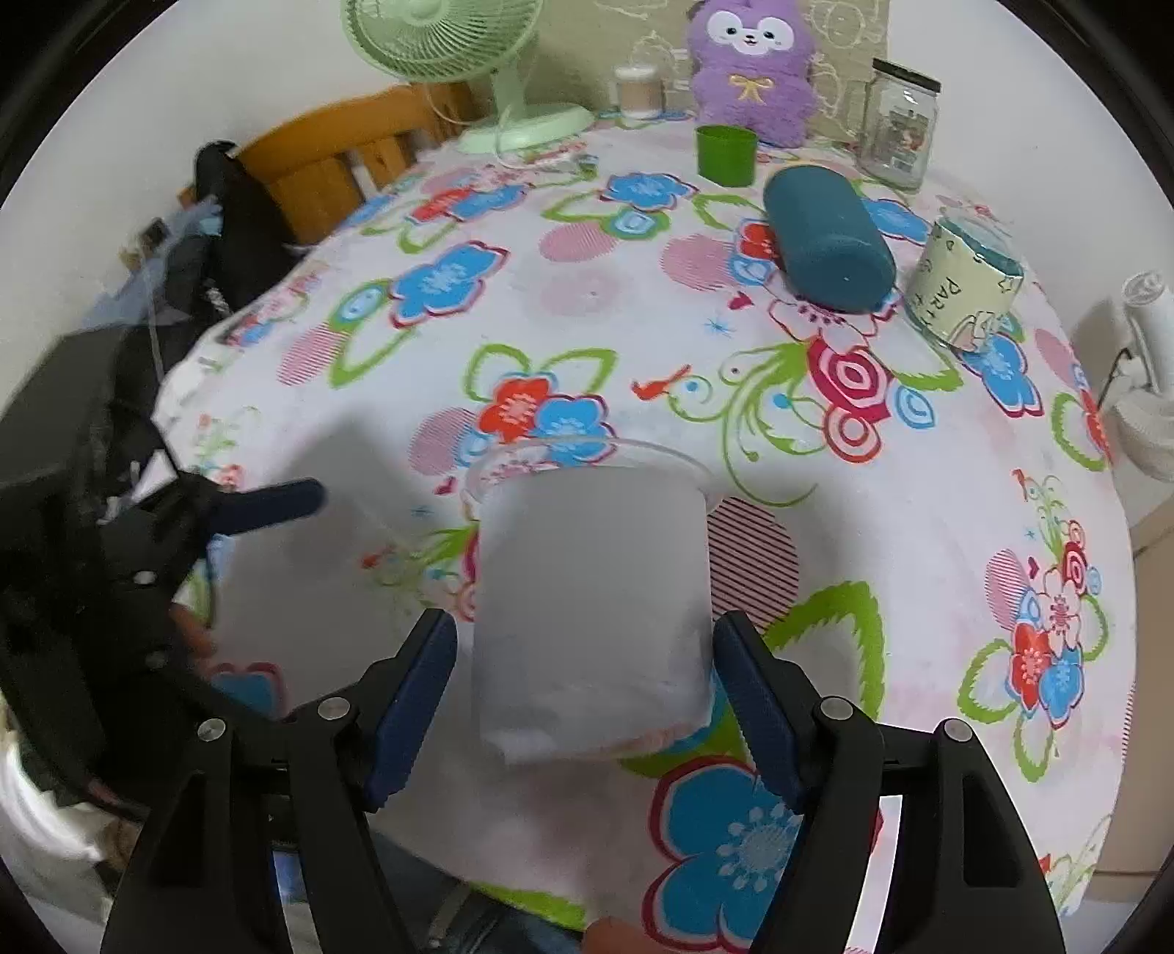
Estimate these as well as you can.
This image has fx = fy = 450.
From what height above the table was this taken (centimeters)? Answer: 15.8 cm
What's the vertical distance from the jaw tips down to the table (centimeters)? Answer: 2.8 cm
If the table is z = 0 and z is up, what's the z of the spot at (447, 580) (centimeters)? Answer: 0.0 cm
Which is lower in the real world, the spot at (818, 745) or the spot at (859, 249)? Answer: the spot at (859, 249)
